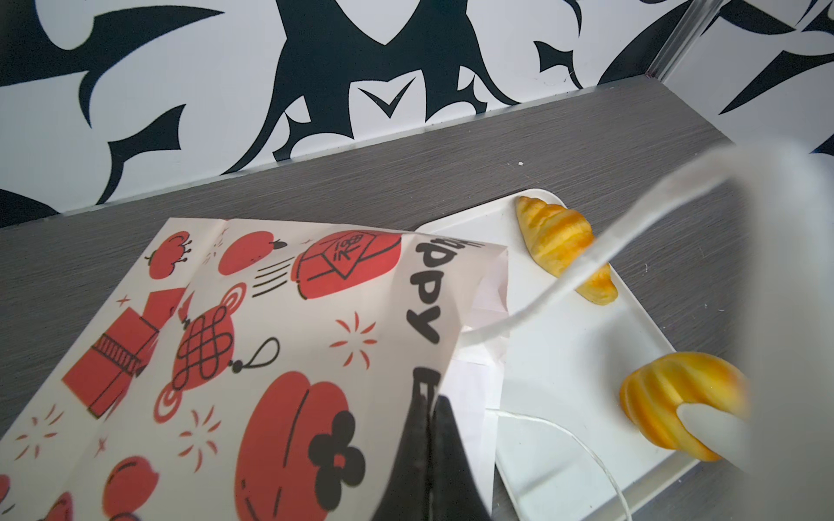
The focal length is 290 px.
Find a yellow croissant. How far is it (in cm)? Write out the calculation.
Location: (684, 377)
Opposite edges: (669, 448), (700, 353)
Size in the image = sqrt((700 - 669)^2 + (448 - 353)^2) = 100 px
Real size ≈ 7.8 cm
Depth = focal length * real size / size in the image = 290 * 7.8 / 100 = 22.6 cm
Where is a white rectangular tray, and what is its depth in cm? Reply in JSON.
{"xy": [574, 353], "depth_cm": 30.6}
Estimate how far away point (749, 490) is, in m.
0.260
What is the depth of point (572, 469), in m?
0.257
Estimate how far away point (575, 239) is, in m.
0.319
